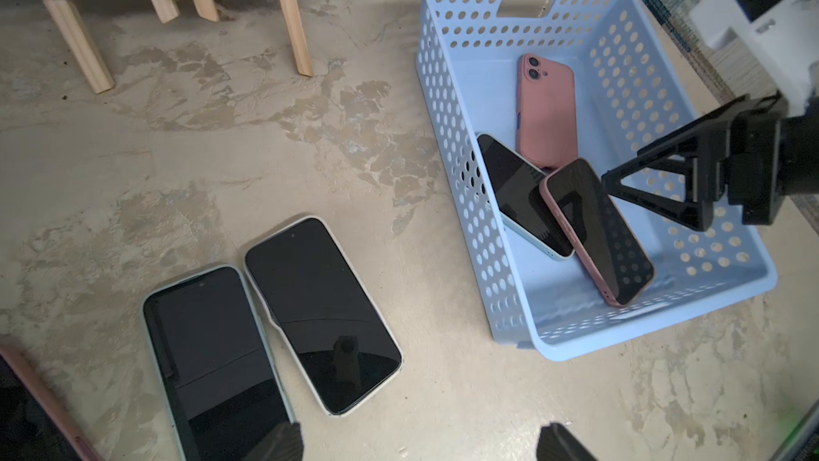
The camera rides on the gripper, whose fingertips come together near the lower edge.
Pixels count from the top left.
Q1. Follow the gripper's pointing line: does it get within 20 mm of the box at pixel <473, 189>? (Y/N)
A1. N

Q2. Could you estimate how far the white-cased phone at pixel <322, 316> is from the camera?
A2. 247 mm

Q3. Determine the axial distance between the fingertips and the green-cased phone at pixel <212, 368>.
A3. 104 mm

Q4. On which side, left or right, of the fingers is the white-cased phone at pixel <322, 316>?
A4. left

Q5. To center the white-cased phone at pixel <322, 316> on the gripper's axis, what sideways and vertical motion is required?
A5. 82 mm to the left / 58 mm down

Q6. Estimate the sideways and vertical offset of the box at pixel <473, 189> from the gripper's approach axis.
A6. 42 mm to the right / 24 mm up

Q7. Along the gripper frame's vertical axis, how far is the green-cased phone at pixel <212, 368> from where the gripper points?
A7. 75 mm down

